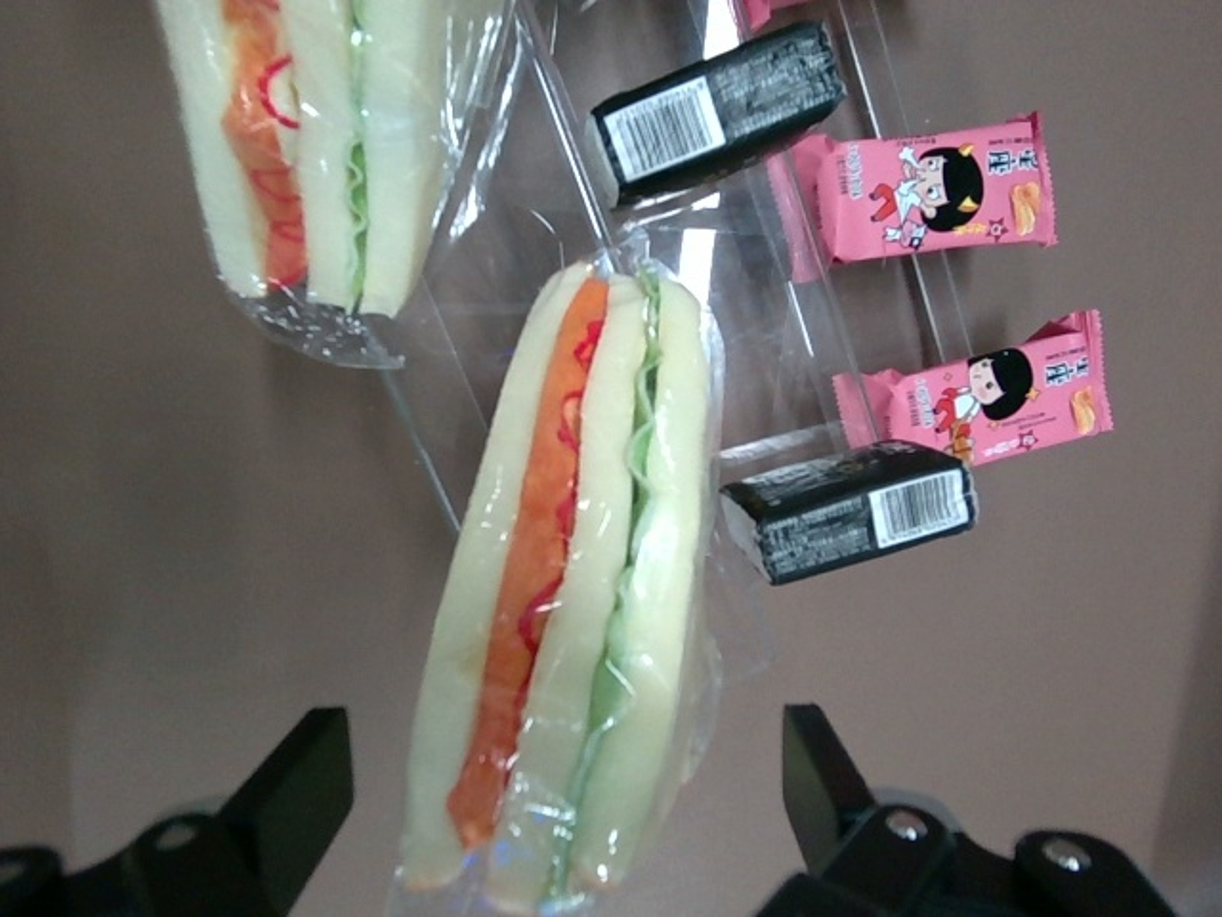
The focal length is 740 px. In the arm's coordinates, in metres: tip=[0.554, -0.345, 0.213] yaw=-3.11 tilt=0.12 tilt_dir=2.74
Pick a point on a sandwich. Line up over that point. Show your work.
Sandwich: at (571, 614)
Where the gripper would land: (573, 712)
Gap right in the picture ≈ 0.001 m
Gap up in the picture ≈ 0.023 m
Picture right, in the arm's axes = (cos(yaw), sin(yaw)) = (cos(-3.11), sin(-3.11)) = (-1.000, -0.032)
Picture up, in the arm's axes = (-sin(yaw), cos(yaw)) = (0.032, -1.000)
Move = gap right · picture right + gap up · picture up = 0.001 · (-1.000, -0.032) + 0.023 · (0.032, -1.000) = (0.000, -0.023) m
Target = tip + move = (0.554, -0.345) + (0.000, -0.023) = (0.554, -0.368) m
Length of the move = √(0.000² + (-0.023)²) = 0.023 m
Already lined up (within 0.02 m)? 0.023 ≥ 0.02, so no
